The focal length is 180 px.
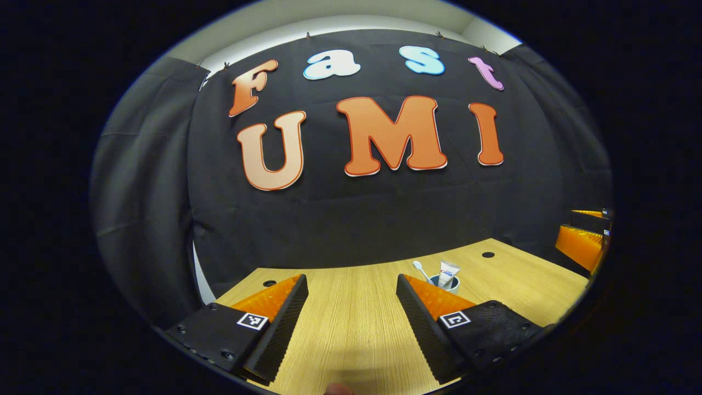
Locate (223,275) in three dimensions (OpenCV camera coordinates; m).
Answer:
(-0.528, 0.348, 0.534)

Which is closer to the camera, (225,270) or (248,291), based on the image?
(248,291)

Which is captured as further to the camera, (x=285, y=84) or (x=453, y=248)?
(x=453, y=248)

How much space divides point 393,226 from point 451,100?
1.722ft

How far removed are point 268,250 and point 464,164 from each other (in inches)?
29.03

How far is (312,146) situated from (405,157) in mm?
270

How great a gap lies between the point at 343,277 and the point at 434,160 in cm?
49.8

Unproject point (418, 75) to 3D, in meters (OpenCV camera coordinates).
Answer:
(0.235, -0.486, 0.414)

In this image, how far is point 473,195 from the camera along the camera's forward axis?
487mm

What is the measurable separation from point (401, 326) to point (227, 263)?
0.659m

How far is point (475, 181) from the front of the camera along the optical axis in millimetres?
478

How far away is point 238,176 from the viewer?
501 mm

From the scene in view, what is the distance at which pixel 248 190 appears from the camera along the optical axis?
507 millimetres

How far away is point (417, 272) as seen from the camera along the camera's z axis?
0.482 m

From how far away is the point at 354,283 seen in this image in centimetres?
48.1

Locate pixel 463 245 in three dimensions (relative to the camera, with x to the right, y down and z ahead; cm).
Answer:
(41.2, 17.8, 52.0)

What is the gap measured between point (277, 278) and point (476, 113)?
974 millimetres

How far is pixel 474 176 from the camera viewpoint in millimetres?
475

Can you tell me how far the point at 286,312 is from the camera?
8.1cm

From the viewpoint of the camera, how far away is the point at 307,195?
1.652 ft
